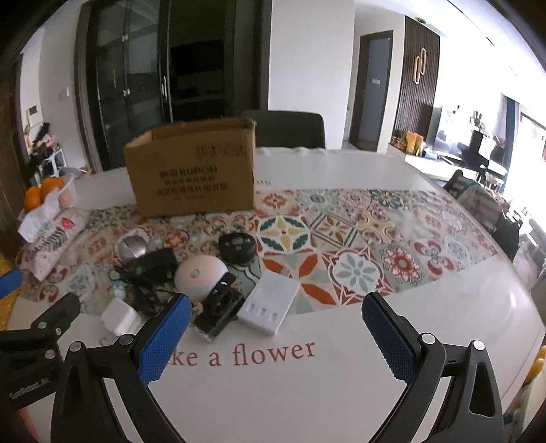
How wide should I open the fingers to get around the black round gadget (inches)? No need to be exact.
2 inches
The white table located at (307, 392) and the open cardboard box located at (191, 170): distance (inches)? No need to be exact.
14 inches
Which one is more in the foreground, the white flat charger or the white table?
The white table
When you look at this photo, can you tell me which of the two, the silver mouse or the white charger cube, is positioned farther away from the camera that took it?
The silver mouse
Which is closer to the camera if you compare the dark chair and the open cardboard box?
The open cardboard box
